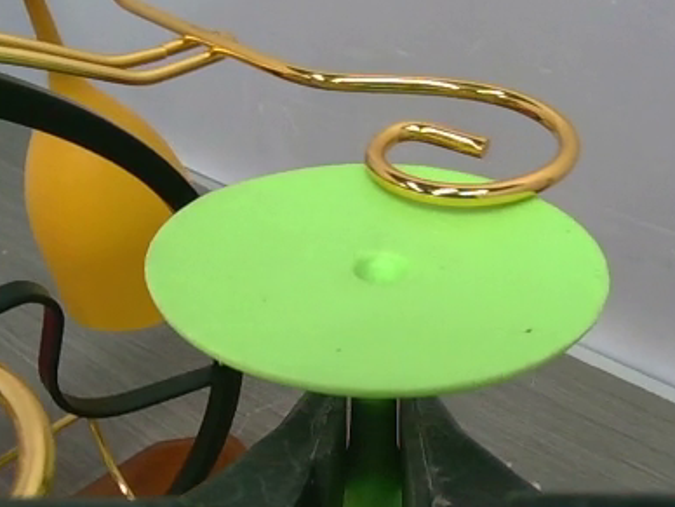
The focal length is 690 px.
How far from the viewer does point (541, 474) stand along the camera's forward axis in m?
0.370

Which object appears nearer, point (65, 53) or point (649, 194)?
point (65, 53)

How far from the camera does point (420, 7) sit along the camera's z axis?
16.52 inches

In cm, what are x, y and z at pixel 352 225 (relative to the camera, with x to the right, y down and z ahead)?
(0.3, -0.5, 11.7)

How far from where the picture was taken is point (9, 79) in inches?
7.19

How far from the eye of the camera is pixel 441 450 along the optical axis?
0.096 metres

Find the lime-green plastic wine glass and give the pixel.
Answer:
(380, 279)

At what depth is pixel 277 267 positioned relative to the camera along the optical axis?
10.7cm

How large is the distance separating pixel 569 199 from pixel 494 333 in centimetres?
35.1

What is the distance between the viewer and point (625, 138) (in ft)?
1.234

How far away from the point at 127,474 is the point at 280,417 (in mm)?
92

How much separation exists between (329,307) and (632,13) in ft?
1.024

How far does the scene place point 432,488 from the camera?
8.1cm

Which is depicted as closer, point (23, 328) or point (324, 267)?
point (324, 267)

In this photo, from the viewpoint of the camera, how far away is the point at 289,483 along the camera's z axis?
8.4 cm

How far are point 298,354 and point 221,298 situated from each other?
0.017m

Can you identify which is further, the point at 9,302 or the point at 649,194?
the point at 649,194

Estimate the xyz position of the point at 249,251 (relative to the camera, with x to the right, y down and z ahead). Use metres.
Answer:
(-0.014, 0.000, 0.111)
